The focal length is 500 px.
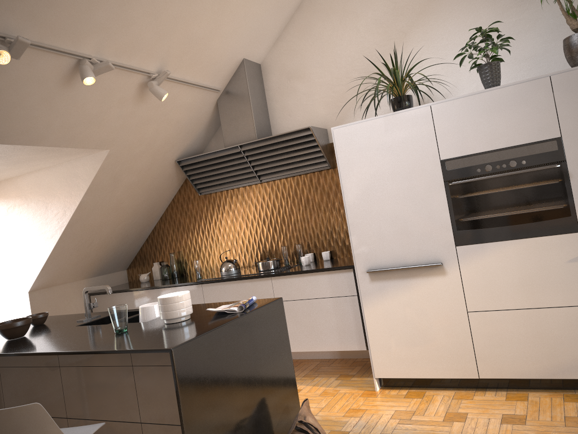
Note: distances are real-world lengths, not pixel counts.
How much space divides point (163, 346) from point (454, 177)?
220 cm

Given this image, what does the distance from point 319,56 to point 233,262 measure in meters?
2.10

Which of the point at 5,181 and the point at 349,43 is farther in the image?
the point at 5,181

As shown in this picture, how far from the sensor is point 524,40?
3.87 metres

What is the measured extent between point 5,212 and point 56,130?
1.79 metres

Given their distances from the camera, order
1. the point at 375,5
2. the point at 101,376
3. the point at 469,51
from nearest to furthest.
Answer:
the point at 101,376 → the point at 469,51 → the point at 375,5

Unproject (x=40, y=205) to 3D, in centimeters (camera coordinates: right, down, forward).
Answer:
(-232, 9, 467)

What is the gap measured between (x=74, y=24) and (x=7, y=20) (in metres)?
0.41

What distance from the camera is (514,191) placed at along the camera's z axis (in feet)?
10.6

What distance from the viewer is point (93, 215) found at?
4.71 meters

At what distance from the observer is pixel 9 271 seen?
493cm

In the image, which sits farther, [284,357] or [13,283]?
[13,283]

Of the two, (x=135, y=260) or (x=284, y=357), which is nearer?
(x=284, y=357)

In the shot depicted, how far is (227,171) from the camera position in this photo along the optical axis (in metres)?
5.19

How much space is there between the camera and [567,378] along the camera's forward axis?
10.3ft

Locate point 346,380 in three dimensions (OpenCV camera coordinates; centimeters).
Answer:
(47, 150, 408)

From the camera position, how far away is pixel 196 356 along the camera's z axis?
2262mm

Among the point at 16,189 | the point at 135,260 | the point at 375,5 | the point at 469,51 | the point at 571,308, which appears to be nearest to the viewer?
the point at 571,308

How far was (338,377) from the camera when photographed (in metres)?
4.16

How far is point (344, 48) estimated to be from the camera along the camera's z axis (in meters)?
4.55

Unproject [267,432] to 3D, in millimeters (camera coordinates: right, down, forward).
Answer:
(-115, 1254, 2650)

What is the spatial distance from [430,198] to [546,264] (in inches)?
32.5

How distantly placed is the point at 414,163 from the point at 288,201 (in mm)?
1644
